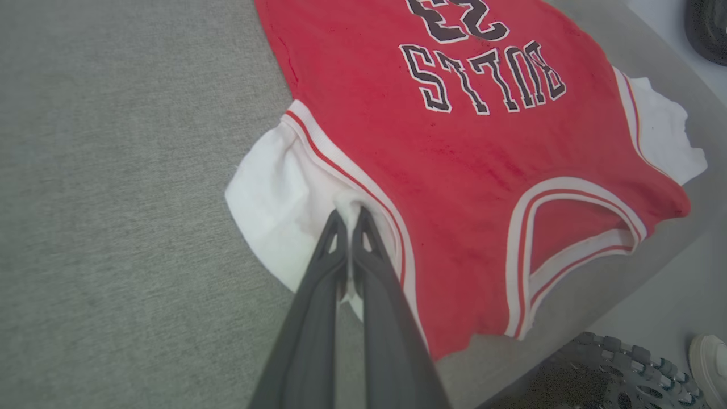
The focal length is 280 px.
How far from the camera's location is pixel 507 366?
0.580 feet

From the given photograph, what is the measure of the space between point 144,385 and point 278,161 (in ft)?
0.41

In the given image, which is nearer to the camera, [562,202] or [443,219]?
[443,219]

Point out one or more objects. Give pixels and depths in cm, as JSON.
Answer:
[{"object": "dark basket", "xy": [613, 369], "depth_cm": 39.3}]

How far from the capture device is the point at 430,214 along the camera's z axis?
175 millimetres

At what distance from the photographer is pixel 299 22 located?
21.3cm

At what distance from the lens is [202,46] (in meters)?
0.19

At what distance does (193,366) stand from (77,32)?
0.765ft

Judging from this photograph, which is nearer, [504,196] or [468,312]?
[468,312]

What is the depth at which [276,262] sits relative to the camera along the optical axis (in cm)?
14.6

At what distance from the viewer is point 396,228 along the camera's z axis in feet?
0.54

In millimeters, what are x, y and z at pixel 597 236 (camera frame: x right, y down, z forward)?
(181, 31, 207)

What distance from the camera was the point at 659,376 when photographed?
0.36m

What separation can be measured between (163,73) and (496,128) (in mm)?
238

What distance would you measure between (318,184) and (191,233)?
0.07m

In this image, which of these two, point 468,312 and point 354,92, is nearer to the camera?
point 468,312

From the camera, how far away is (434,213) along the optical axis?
0.575ft

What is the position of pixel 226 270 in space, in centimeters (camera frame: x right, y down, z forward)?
(-7.0, 3.8, 14.3)
